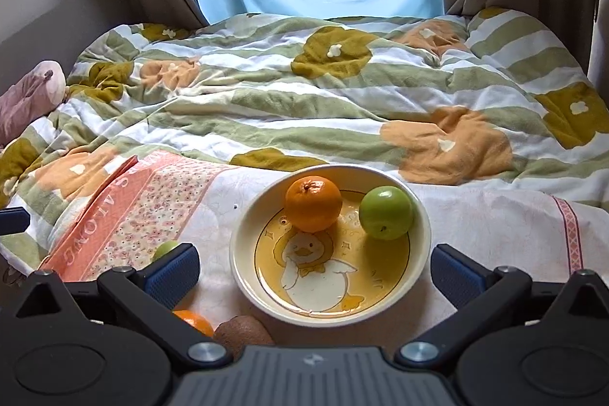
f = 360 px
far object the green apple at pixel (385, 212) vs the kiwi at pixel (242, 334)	the green apple
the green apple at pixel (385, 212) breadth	2.2 inches
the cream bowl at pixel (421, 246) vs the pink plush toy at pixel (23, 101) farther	the pink plush toy
